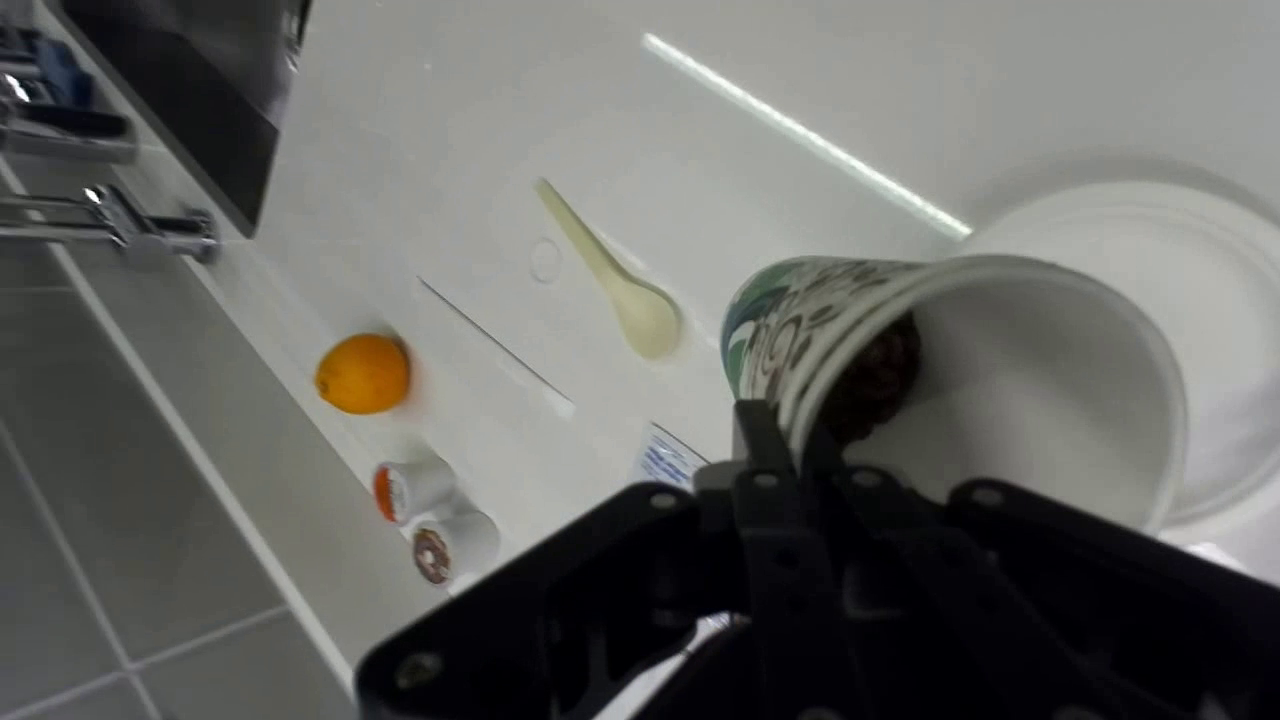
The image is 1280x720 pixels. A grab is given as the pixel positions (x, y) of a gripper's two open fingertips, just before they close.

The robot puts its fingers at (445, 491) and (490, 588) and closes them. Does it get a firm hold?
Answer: Yes

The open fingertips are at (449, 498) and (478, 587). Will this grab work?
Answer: Yes

